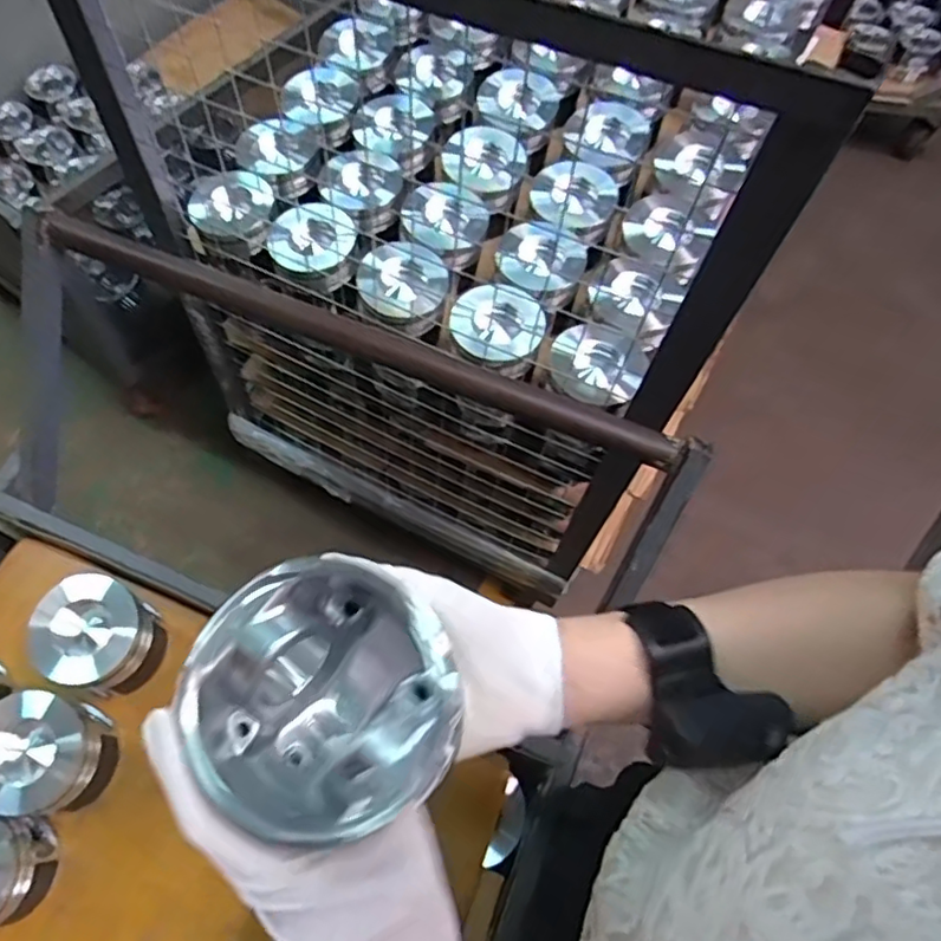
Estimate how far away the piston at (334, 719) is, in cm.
30.8
